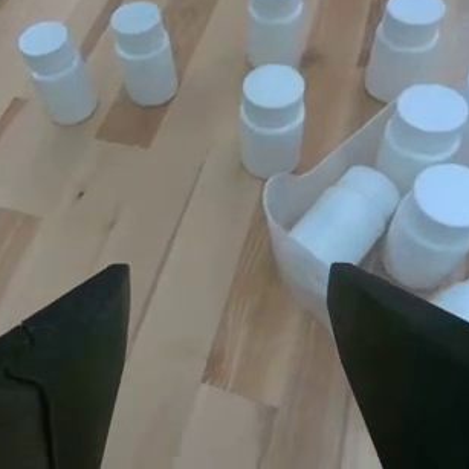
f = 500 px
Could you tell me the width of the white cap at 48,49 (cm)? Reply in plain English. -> Probably around 3cm.
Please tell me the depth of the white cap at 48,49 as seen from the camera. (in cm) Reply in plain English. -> Somewhere near 34cm.
